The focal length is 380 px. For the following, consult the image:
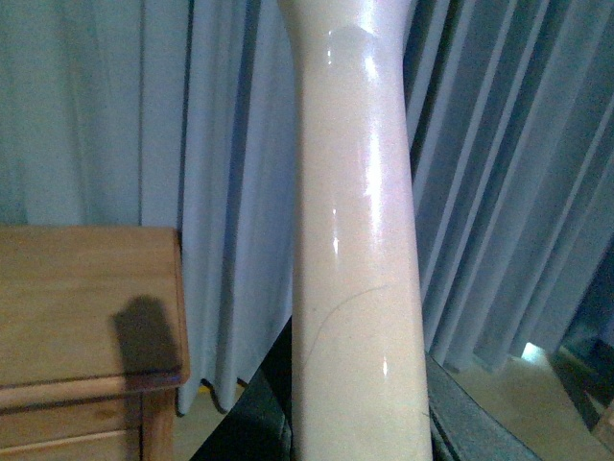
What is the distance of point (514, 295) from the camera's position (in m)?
1.214

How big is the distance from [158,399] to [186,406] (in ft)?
1.985

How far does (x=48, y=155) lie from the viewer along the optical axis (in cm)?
66.6

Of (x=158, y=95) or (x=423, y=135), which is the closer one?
(x=158, y=95)

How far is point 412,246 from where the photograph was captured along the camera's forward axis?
75 millimetres

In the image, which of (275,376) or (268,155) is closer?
(275,376)

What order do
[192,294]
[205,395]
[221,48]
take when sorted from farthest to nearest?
[205,395] → [192,294] → [221,48]

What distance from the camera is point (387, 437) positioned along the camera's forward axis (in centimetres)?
6.2

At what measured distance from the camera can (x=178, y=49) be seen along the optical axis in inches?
25.82

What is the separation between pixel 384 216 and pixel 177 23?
70.7 centimetres

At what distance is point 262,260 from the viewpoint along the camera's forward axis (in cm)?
91.3

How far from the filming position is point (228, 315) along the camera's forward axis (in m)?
0.937

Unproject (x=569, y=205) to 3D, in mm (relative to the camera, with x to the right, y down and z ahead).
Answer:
(724, -84, 1044)

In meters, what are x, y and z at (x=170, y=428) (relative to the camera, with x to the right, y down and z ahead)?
(-0.181, 0.256, 0.503)

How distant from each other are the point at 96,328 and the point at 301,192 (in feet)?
1.643

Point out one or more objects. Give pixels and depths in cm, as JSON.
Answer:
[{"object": "beige brush handle", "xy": [355, 241], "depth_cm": 7.1}, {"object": "cabinet", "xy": [78, 289], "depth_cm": 55.5}]

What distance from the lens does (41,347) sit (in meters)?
0.440
